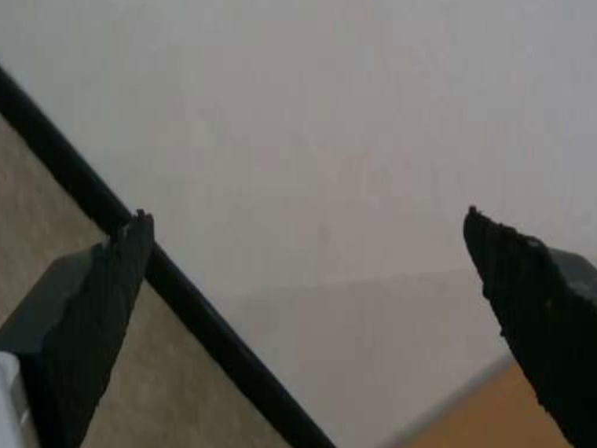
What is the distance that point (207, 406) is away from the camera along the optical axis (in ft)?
1.610

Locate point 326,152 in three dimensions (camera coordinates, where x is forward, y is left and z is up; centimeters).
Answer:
(37.5, -2.7, 5.3)

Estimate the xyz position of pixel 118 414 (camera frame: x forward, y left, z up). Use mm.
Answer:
(419, 204, -162)

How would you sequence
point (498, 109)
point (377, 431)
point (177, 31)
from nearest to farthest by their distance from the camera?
point (498, 109) < point (177, 31) < point (377, 431)

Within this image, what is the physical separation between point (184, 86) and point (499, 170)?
31.2cm

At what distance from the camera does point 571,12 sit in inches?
10.80

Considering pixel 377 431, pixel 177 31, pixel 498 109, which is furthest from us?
pixel 377 431

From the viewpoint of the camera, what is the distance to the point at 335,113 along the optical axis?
1.179 ft

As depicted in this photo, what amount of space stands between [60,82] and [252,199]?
28.0 centimetres

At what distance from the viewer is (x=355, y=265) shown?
40.9 cm

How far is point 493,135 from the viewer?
0.319 m

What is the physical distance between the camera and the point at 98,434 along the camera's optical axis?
39.8 centimetres

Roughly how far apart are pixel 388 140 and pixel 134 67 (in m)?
0.286

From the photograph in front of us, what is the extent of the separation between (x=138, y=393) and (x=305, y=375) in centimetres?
20.6

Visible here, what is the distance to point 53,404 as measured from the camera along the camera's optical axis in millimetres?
71

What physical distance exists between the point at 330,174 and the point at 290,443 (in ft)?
1.021

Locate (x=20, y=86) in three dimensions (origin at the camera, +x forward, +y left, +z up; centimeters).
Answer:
(49.8, 37.9, 14.1)

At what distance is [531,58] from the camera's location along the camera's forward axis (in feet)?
0.955

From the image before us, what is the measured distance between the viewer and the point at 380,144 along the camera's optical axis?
1.162 ft

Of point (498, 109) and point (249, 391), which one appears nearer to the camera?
point (498, 109)

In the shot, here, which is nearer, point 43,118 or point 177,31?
point 177,31

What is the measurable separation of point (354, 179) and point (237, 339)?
0.246 m

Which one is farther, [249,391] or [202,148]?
[249,391]
